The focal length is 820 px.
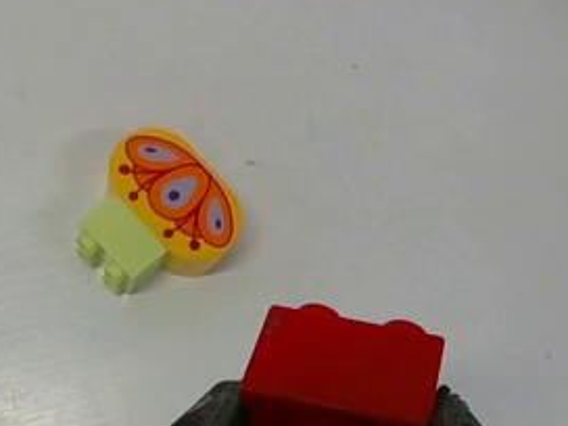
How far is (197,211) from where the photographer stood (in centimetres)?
35.4

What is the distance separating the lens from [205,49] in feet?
1.35

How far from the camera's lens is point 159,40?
407 mm

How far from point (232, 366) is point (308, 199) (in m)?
0.09

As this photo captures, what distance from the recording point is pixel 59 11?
40.0 cm

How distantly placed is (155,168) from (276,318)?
0.722 feet

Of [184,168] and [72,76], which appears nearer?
[184,168]

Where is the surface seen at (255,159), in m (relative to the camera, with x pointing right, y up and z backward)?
(-0.013, 0.024, -0.401)

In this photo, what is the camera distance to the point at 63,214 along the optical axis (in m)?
0.37

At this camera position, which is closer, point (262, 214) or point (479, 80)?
point (262, 214)

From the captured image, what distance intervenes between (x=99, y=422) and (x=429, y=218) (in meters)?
0.19

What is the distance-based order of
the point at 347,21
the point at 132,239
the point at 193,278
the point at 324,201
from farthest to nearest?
1. the point at 347,21
2. the point at 324,201
3. the point at 193,278
4. the point at 132,239

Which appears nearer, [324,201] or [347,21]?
[324,201]

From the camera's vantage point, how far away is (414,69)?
0.44 m

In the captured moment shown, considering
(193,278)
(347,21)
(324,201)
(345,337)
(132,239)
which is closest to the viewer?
(345,337)

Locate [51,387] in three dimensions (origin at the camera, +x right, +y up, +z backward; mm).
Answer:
(-97, -74, -349)

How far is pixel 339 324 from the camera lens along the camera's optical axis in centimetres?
14.3

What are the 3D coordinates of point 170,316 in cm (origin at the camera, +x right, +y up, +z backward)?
(-5.0, -4.6, -36.9)

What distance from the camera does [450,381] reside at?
0.39 meters

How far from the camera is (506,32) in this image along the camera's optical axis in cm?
45.8

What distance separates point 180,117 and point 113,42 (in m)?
0.05

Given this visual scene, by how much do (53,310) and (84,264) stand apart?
0.02 metres

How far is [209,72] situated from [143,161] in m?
0.07
